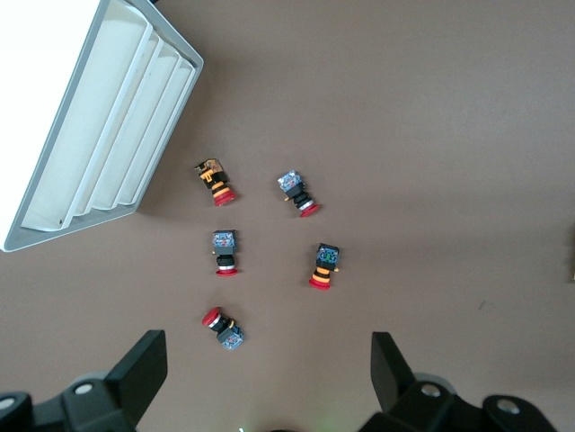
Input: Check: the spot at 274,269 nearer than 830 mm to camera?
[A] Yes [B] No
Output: [A]
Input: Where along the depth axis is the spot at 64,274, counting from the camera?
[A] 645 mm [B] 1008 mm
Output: [A]
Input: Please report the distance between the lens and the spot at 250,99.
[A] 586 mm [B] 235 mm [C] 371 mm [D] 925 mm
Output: [A]
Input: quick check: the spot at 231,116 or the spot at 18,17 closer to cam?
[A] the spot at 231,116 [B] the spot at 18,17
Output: [B]
